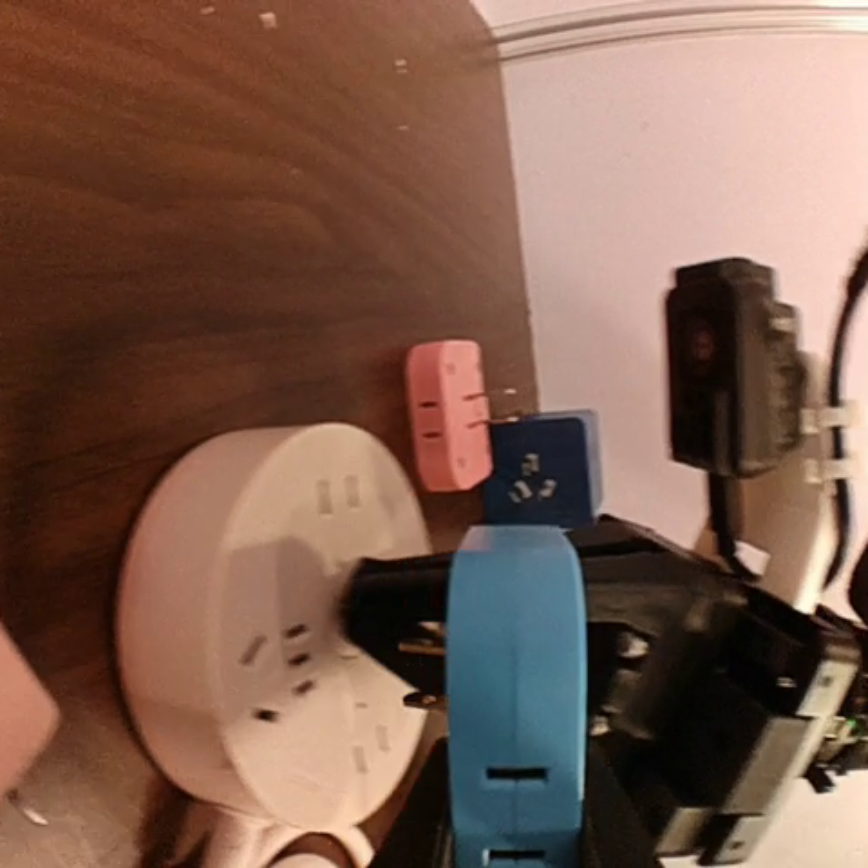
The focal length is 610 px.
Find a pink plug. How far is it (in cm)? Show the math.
Location: (443, 369)
Endpoints: (440, 343), (460, 490)
Size in the image = √((460 − 440)² + (490 − 343)²) = 148 px
Actual size ≈ 6.2 cm
Depth = focal length × actual size / size in the image = 610 × 6.2 / 148 = 25.6 cm
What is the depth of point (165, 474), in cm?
12.0
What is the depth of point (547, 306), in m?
0.531
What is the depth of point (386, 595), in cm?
13.2
